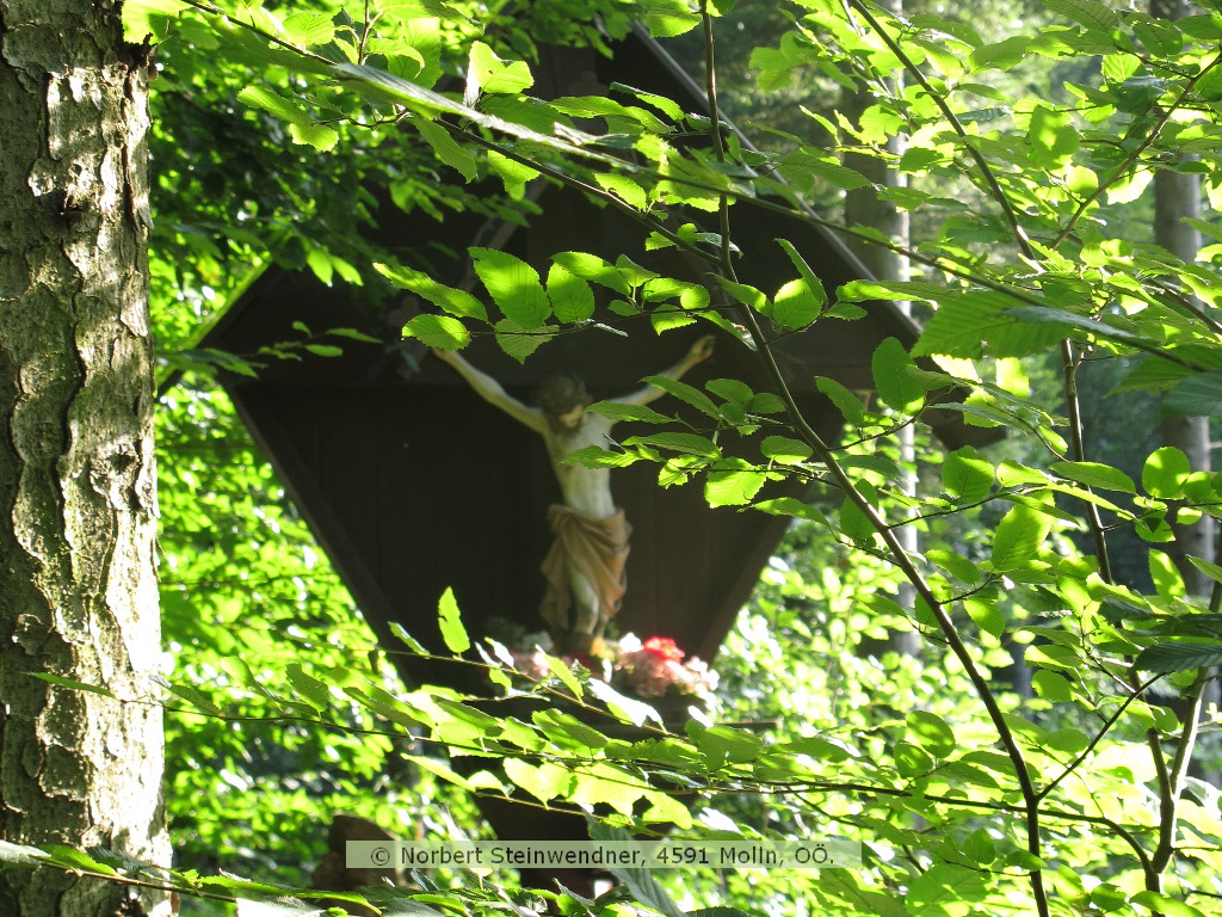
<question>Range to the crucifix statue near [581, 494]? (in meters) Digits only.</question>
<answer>3.426</answer>
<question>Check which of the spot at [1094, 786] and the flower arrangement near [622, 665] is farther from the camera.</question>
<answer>flower arrangement near [622, 665]</answer>
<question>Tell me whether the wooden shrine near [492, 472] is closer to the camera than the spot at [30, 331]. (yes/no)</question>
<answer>No</answer>
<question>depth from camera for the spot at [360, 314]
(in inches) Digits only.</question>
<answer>127.8</answer>
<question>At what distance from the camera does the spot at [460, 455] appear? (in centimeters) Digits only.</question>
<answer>350.8</answer>
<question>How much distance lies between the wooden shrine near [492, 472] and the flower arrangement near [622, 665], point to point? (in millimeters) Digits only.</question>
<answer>528</answer>
